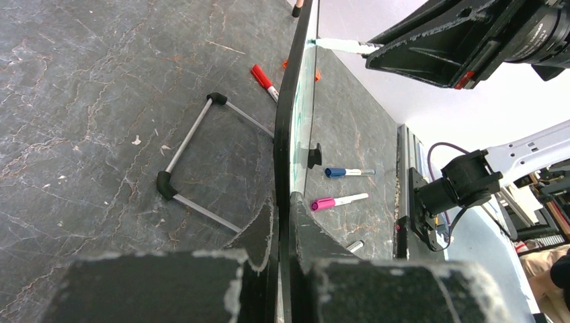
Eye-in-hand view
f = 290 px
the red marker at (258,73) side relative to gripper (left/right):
left
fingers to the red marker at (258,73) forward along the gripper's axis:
29.7 cm
